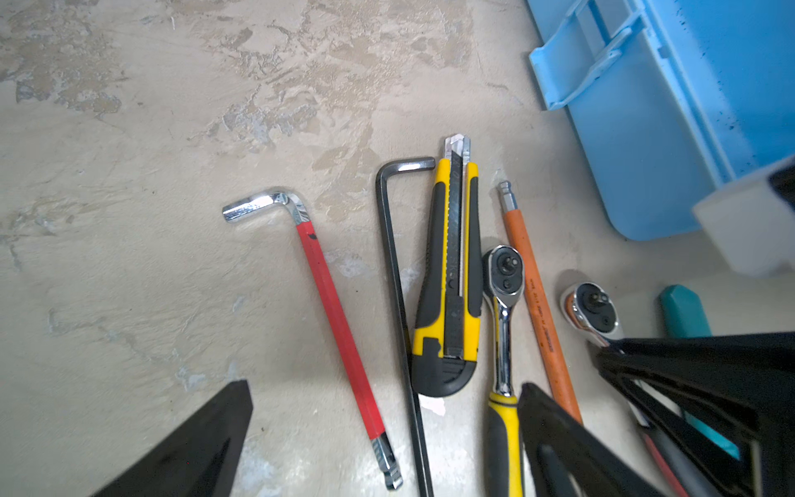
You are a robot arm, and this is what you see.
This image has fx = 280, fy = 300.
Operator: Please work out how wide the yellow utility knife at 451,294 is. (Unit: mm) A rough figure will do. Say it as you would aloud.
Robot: thirty-six millimetres
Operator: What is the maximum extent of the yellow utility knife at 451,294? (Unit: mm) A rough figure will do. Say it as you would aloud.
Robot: one hundred sixty-two millimetres
